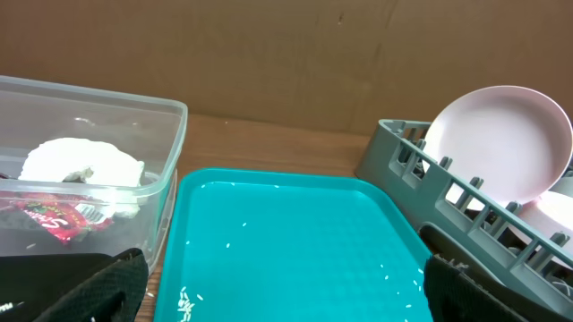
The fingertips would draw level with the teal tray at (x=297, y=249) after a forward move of 18.1 centimeters.
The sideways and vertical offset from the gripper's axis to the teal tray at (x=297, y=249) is 1.2 centimeters right and 16.1 centimeters down.
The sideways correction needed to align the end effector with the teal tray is 1.2 centimeters right.
